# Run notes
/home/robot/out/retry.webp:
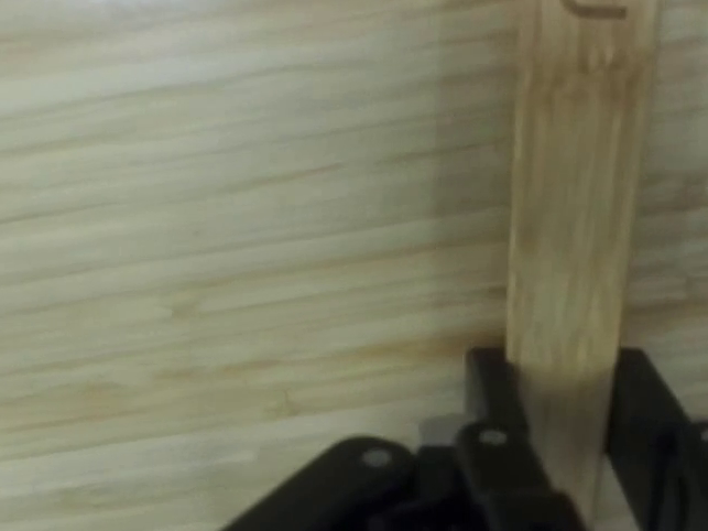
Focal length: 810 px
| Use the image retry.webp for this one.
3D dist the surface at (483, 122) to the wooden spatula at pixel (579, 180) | 2.6 cm |
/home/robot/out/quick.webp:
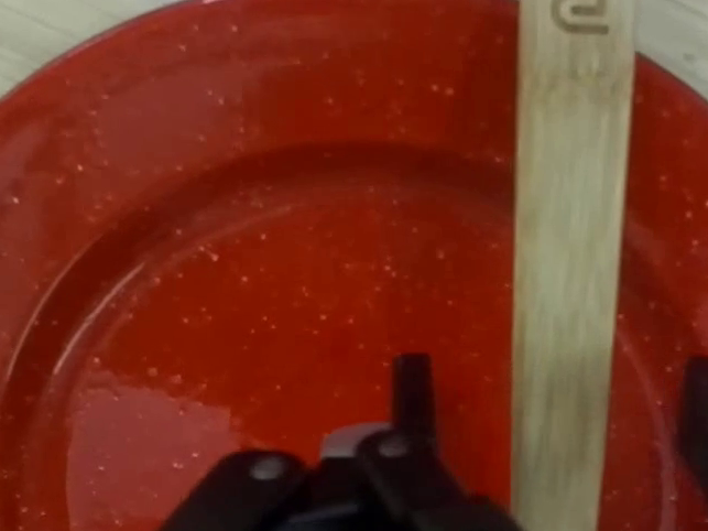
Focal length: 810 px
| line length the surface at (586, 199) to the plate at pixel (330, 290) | 7.2 cm |
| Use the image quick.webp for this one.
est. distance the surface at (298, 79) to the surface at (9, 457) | 12.0 cm |
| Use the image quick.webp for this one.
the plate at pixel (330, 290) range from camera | 20.3 cm |
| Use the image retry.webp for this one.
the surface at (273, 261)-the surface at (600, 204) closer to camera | the surface at (600, 204) |
